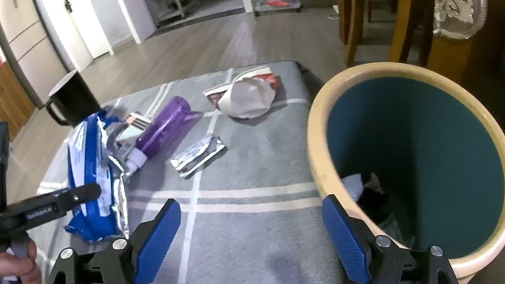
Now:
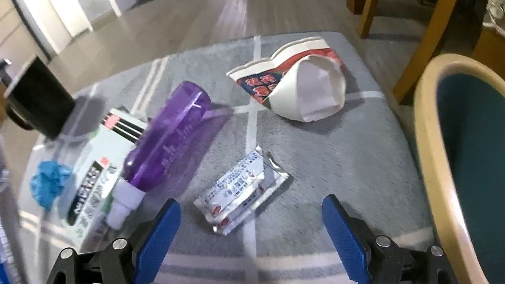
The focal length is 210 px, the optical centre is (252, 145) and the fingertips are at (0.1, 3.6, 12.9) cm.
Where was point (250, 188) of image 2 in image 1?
[201, 151]
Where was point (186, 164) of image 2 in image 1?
[173, 143]
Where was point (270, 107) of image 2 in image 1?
[221, 110]
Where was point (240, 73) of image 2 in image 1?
[210, 92]
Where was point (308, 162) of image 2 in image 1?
[239, 140]
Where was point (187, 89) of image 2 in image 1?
[177, 101]
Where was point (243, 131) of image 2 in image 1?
[207, 125]
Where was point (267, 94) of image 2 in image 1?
[220, 103]
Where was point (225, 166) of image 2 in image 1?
[193, 143]
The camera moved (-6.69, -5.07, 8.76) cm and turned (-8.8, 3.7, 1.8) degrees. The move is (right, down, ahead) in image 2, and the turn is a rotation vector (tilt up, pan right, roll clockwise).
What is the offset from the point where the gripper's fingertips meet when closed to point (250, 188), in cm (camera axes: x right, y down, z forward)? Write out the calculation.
In image 1: (201, 151)
Lens distortion: small
With the camera's turn undone = (201, 151) rotated by (8.8, -3.7, -1.8) degrees = (186, 120)
Parallax in y = 120 - 188 = -68 px
Pixels from centre = 120 - 145 = -25 px
Depth = (focal length * move down - pixels from centre * move ahead) / parallax = (210 * (-5.07) - (-25) * 8.76) / (-68) = (-1064.7 - (-219)) / (-68) = -845.7 / (-68) = 12.4 cm
Right of the camera = (x - centre x) * depth / focal length = (250 - 252) * 12.4 / 210 = -0.1 cm
Down from the camera = (y - centre y) * depth / focal length = (188 - 145) * 12.4 / 210 = 2.5 cm
Offset = (right, down, depth) - fingertips = (-0.1, 2.5, 12.4) - (0.1, 3.6, 12.9) = (-0.2, -1.1, -0.5) cm
If I closed now, would that point be between the fingertips? maybe
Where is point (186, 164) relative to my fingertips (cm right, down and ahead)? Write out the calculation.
In image 1: (173, 143)
Lens distortion: small
With the camera's turn undone = (173, 143) rotated by (8.8, -3.7, -1.8) degrees = (155, 113)
Parallax in y = 113 - 164 = -51 px
Pixels from centre = 113 - 145 = -32 px
Depth = (focal length * move down - pixels from centre * move ahead) / parallax = (210 * (-5.07) - (-32) * 8.76) / (-51) = (-1064.7 - (-280.32)) / (-51) = -784.38 / (-51) = 15.4 cm
Right of the camera ~ -5.0 cm
Down from the camera ~ 1.4 cm
Offset = (right, down, depth) - fingertips = (-5.0, 1.4, 15.4) - (0.1, 3.6, 12.9) = (-5.1, -2.2, 2.5) cm
If I closed now, would that point be between the fingertips? no
